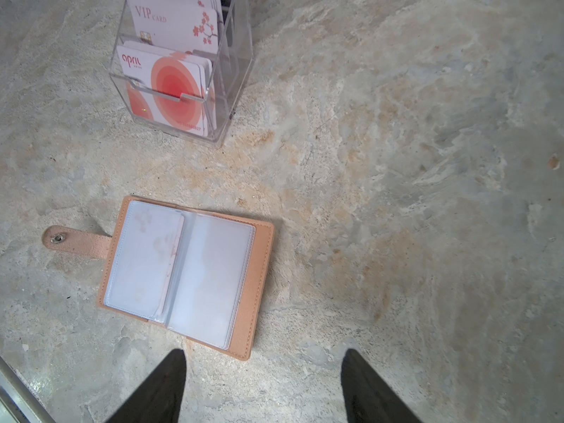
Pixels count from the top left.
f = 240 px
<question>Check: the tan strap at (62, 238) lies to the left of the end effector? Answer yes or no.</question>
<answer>yes</answer>
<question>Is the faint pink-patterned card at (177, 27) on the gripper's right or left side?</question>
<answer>The faint pink-patterned card at (177, 27)? left.</answer>
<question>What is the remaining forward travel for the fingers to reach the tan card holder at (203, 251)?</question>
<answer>0.117 meters from the fingertips.</answer>
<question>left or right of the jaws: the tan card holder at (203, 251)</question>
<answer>Hmm, left.</answer>
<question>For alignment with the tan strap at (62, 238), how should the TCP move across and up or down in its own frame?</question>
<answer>The in-plane displacement from the gripper axis to the tan strap at (62, 238) amounts to 0.198 meters left and 0.029 meters down.</answer>
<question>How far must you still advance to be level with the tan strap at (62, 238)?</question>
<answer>Something like 0.141 meters.</answer>
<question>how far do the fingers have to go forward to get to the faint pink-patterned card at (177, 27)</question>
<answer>0.181 meters in the pointing direction.</answer>
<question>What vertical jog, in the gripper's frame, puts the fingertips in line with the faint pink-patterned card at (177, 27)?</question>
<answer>It's 0.137 meters up in the gripper's frame.</answer>
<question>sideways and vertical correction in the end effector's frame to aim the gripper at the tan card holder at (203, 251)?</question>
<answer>Move the gripper 0.052 meters left and 0.027 meters down.</answer>
